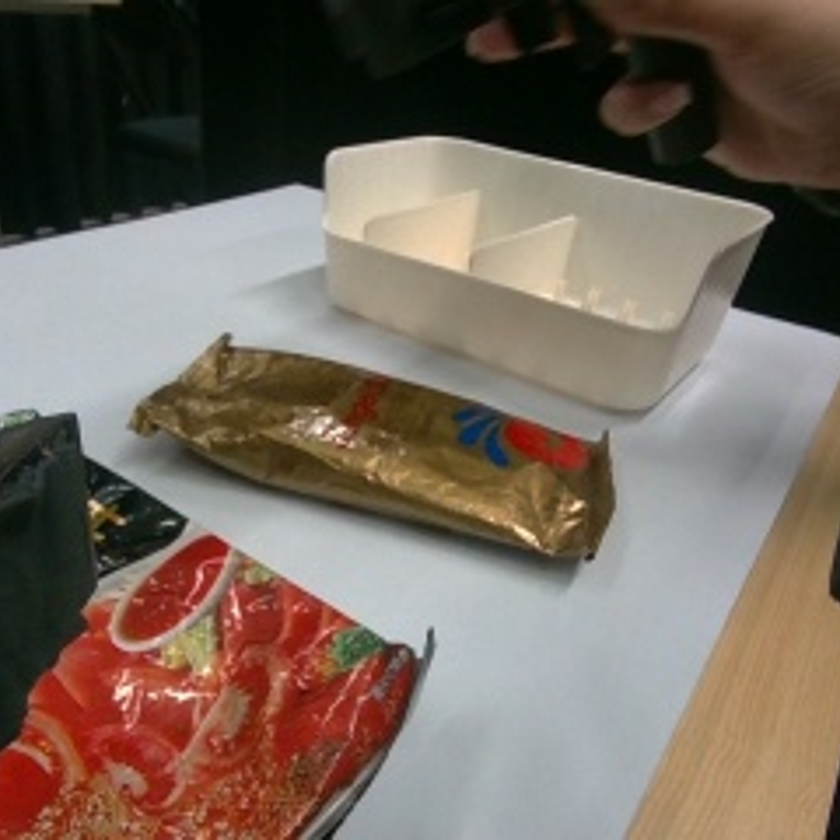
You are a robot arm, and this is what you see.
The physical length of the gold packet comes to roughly 8 inches.
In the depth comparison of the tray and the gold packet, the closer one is the gold packet.
